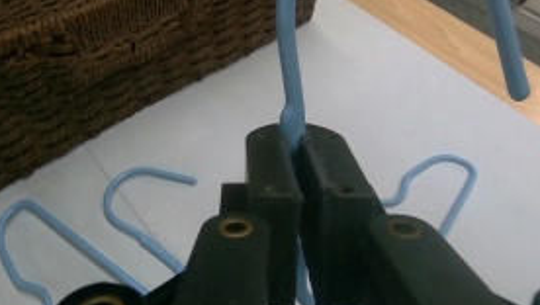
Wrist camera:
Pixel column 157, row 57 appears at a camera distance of 30.9 centimeters.
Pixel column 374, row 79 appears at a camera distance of 37.7 centimeters.
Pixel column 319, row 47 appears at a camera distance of 39.4 centimeters.
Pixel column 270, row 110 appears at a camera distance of 34.7 centimeters.
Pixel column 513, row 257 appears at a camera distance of 29.3 centimeters.
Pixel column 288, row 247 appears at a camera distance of 8.0 centimeters.
